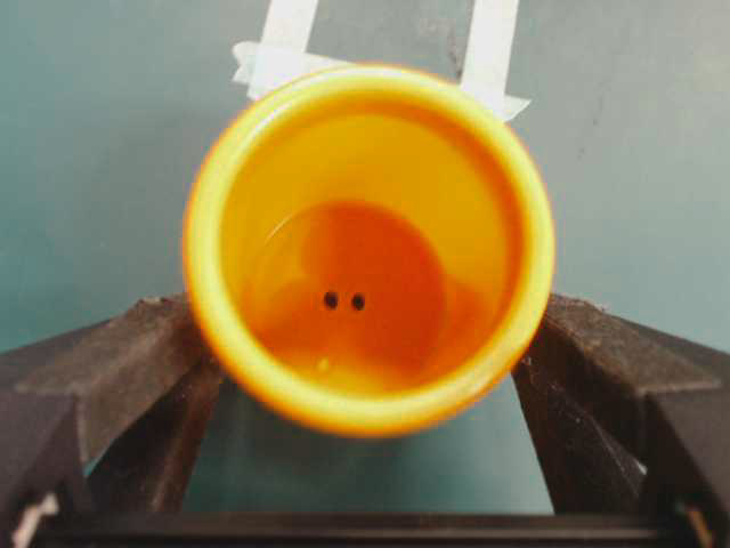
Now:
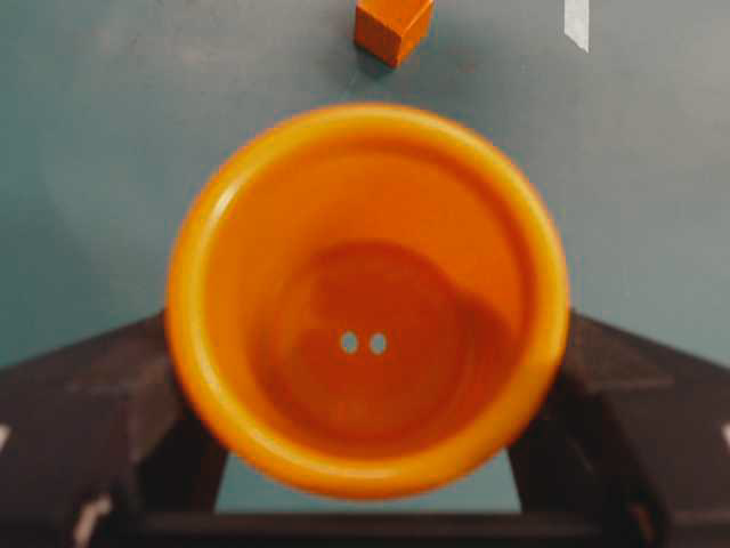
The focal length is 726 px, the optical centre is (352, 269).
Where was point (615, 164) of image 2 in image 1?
out of view
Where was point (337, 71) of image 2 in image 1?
out of view
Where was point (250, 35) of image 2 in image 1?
out of view
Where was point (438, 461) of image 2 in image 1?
moved
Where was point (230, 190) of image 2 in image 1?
moved
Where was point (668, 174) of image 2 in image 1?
out of view
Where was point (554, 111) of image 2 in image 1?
out of view
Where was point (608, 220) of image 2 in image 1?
out of view
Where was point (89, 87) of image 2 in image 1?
out of view
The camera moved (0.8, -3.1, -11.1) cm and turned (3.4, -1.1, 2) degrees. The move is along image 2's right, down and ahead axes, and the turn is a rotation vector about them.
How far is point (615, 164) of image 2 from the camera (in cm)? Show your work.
Same point in image 1: out of view, so can't triangulate
Estimated depth: about 32.2 cm
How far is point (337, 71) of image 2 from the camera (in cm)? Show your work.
Same point in image 1: out of view, so can't triangulate
Estimated depth: about 33.0 cm
